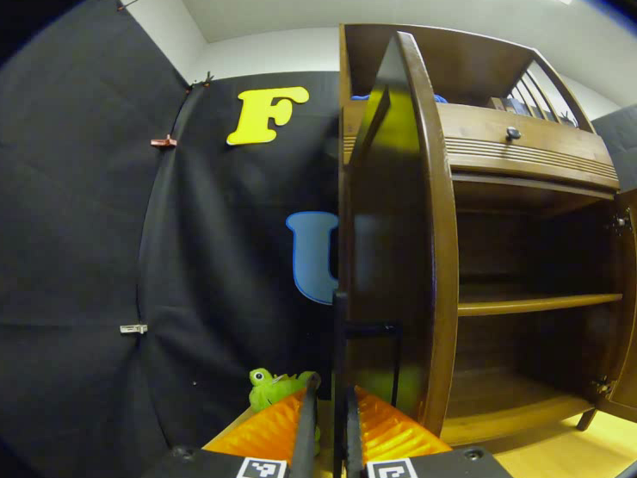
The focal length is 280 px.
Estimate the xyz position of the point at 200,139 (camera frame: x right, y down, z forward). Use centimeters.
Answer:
(-45.5, -44.2, 94.0)

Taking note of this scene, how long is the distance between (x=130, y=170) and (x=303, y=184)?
601 mm

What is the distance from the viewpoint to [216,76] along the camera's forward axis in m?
1.08

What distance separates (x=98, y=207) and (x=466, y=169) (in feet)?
2.97

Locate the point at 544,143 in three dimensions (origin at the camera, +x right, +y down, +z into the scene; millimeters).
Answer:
(399, -208, 342)

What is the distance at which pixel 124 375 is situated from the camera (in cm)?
57.3

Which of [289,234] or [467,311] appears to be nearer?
[467,311]

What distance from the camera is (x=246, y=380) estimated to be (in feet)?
2.52

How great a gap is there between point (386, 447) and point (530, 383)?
734 millimetres

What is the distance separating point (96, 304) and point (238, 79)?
116.7 cm

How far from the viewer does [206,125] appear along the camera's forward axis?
0.95 metres

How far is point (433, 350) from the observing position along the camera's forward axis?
0.11 meters

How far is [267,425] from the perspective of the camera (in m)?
0.08

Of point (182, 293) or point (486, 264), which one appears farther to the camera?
point (182, 293)

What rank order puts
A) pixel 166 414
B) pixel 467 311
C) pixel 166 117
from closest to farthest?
1. pixel 467 311
2. pixel 166 414
3. pixel 166 117

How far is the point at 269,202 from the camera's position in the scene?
2.841ft

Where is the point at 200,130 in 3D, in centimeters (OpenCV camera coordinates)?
(-46.7, -49.5, 95.0)

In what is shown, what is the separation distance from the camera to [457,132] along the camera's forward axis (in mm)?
376

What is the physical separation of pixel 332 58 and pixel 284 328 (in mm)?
1385

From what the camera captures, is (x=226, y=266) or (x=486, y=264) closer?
(x=486, y=264)

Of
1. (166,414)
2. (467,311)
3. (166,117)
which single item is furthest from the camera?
(166,117)

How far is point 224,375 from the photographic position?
0.76 meters

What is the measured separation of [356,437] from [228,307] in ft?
2.66
